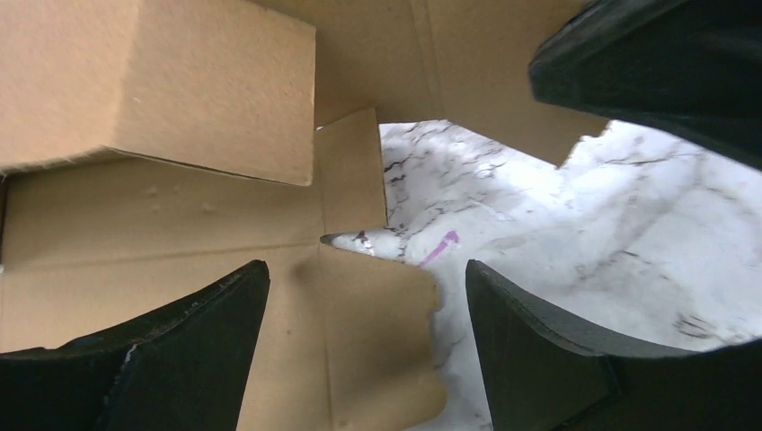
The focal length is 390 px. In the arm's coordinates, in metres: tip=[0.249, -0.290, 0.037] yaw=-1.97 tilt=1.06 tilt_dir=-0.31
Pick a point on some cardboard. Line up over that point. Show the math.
Cardboard: pixel (130, 229)
Spot straight below the gripper: (374, 271)
Error right in the picture ≈ -0.125 m
Error up in the picture ≈ 0.021 m
Picture right, in the arm's axes = (cos(yaw), sin(yaw)) = (cos(-1.97), sin(-1.97)) = (-0.389, -0.921)
Picture up, in the arm's axes = (-sin(yaw), cos(yaw)) = (0.921, -0.389)
Move = error right × picture right + error up × picture up = -0.125 × (-0.389, -0.921) + 0.021 × (0.921, -0.389) = (0.068, 0.107) m
Goal = tip + move = (0.249, -0.290) + (0.068, 0.107) = (0.317, -0.183) m
Distance to move = √(0.068² + 0.107²) = 0.127 m
Lined up before moving (within 0.02 m)? 0.127 ≥ 0.02, so no
